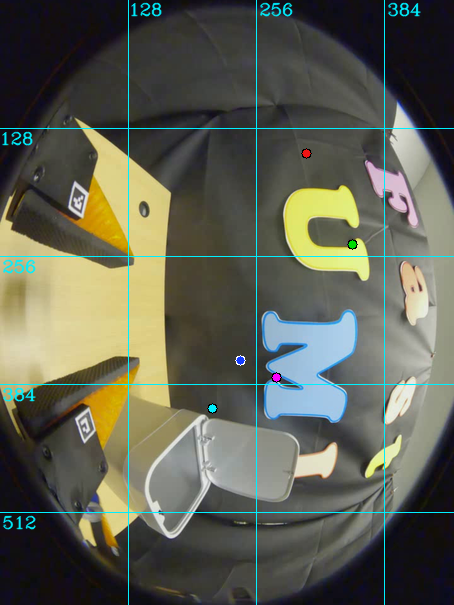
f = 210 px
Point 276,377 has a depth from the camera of 20.3 inches.
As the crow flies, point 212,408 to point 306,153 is 36.6 inches.
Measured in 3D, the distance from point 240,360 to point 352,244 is 20.3 inches.
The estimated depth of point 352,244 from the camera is 18.7 inches.
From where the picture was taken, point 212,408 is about 22.6 inches away.
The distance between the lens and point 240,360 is 21.9 inches.
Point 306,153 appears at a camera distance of 19.9 inches.
